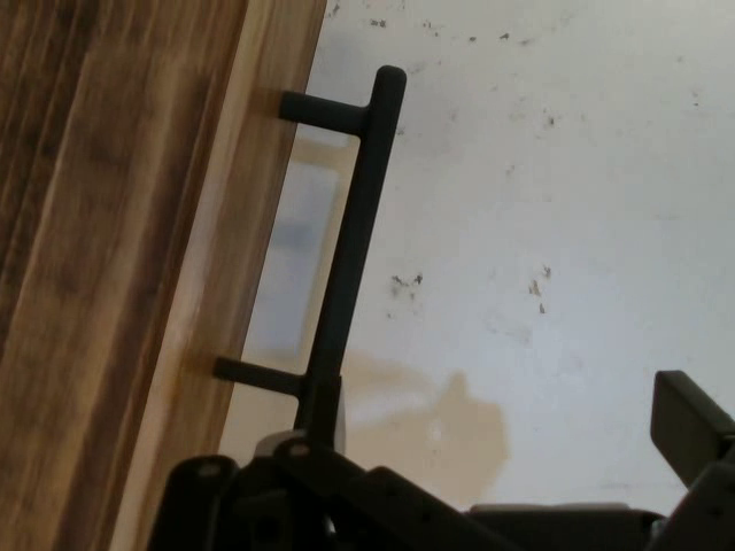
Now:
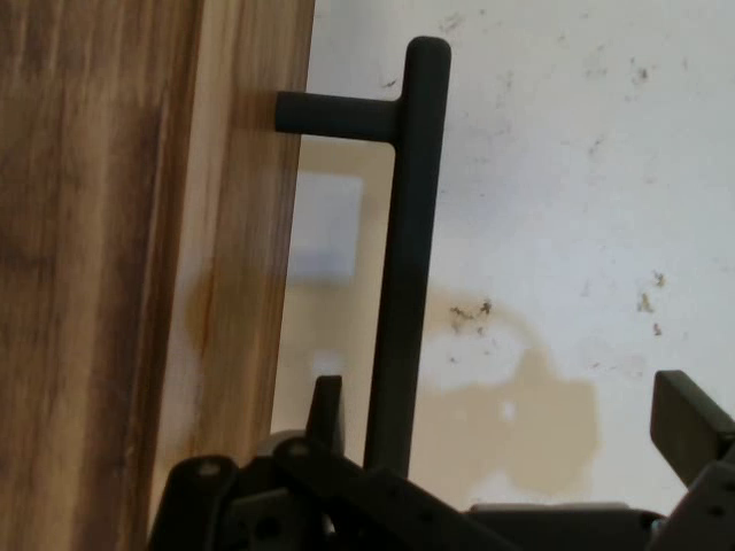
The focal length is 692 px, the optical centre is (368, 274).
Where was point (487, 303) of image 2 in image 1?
[420, 275]
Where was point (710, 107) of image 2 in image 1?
[597, 151]
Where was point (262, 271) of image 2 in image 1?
[255, 216]
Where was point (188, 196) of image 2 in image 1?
[219, 136]
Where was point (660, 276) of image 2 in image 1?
[548, 269]
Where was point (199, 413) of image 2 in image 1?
[204, 284]
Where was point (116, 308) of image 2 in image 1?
[164, 196]
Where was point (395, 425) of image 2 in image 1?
[336, 329]
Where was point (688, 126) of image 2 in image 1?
[580, 163]
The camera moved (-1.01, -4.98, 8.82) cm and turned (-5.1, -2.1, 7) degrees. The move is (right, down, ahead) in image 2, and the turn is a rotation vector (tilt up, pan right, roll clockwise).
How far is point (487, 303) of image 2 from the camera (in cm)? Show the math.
In image 1: (420, 275)
Lens distortion: small
Corrected for the turn = (420, 275) rotated by (5.1, 2.1, -7) degrees = (442, 205)
Shift in y = 205 - 303 = -98 px
Pixels from centre = 205 - 274 = -69 px
Depth = (focal length * move down - pixels from centre * move ahead) / shift = (692 * (-4.98) - (-69) * 8.82) / (-98) = (-3446.16 - (-608.58)) / (-98) = -2837.58 / (-98) = 29.0 cm
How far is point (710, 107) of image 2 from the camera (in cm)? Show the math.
In image 1: (597, 151)
Lens distortion: small
Corrected for the turn = (597, 151) rotated by (5.1, 2.1, -7) degrees = (610, 55)
Shift in x = 610 - 710 = -100 px
Pixels from centre = 610 - 368 = 242 px
Depth = (focal length * move right - pixels from centre * move ahead) / shift = (692 * (-1.01) - 242 * 8.82) / (-100) = (-698.92 - 2134.44) / (-100) = -2833.36 / (-100) = 28.3 cm
